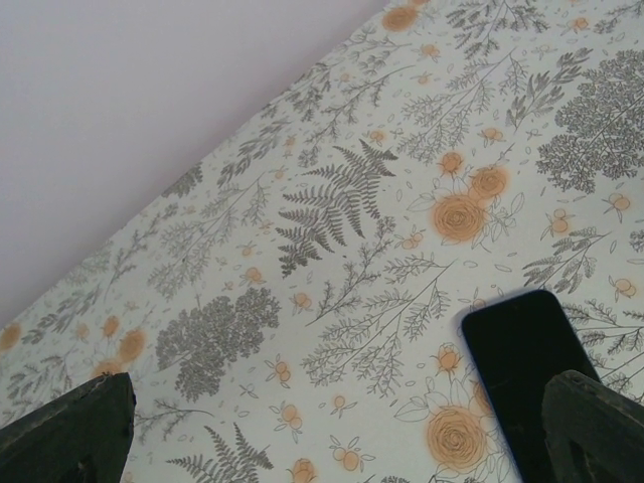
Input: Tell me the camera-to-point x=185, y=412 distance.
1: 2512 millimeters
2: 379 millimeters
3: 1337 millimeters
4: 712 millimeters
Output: 2
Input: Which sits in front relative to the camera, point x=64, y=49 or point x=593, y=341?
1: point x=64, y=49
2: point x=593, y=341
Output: 2
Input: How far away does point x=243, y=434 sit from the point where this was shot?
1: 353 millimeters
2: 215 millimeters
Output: 1
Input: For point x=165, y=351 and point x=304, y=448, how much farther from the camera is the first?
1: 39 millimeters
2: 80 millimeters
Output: 2
